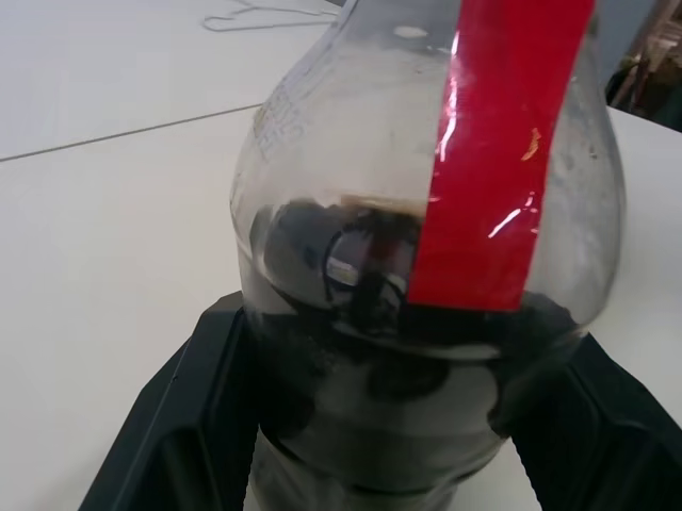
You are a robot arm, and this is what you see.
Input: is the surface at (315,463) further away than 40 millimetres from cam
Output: yes
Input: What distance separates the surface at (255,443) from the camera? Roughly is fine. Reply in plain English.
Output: I'd estimate 73 millimetres.
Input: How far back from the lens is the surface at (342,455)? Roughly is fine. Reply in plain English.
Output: 66 millimetres or so.
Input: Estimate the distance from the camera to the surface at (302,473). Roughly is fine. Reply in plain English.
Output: Looks like 73 millimetres.
